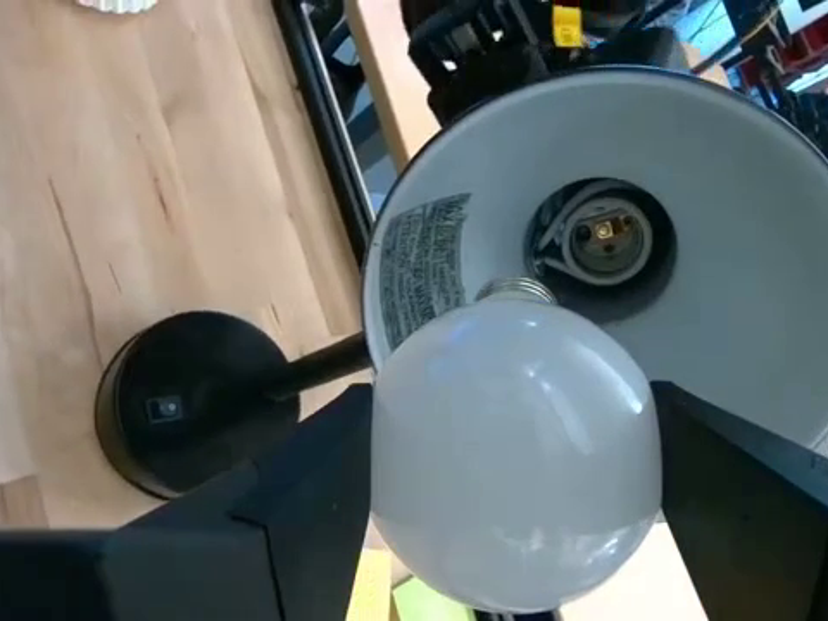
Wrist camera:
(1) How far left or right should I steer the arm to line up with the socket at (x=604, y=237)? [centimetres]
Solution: 4.3cm right
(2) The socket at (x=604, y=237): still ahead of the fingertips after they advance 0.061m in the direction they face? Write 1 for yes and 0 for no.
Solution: 1
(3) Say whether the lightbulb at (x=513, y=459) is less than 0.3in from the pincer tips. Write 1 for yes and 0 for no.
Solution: 0
